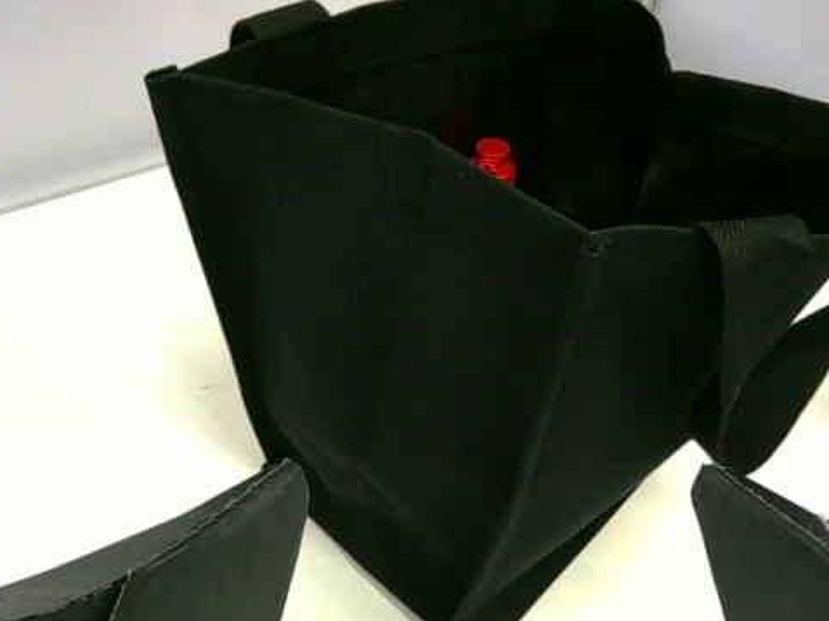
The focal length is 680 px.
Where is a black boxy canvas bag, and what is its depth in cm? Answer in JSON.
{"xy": [477, 352], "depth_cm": 27.3}
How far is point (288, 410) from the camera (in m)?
0.390
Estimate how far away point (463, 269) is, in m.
0.258
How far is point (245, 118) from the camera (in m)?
0.261
